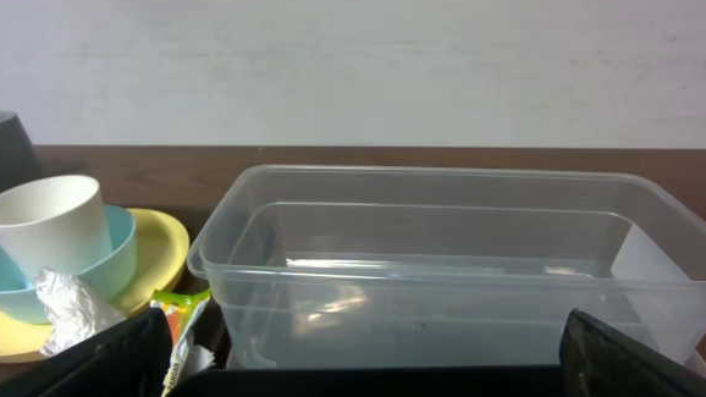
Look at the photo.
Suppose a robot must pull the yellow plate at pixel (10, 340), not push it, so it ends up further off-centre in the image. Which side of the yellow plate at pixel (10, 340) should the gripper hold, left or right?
left
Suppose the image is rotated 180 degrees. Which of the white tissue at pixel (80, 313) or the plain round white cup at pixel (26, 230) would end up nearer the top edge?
the white tissue
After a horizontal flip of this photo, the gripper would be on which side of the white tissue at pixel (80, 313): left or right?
left
